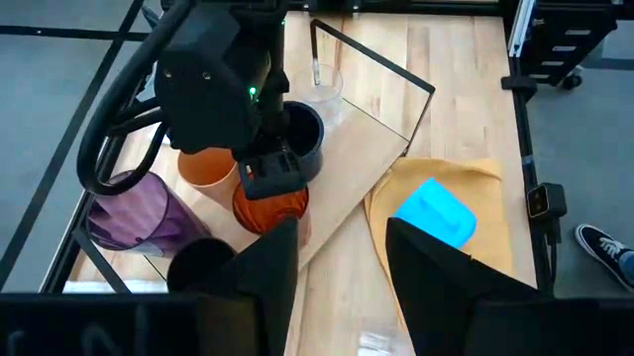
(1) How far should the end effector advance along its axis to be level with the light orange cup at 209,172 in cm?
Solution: Around 31.7 cm to go.
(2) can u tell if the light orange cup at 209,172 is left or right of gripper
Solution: Left, I think.
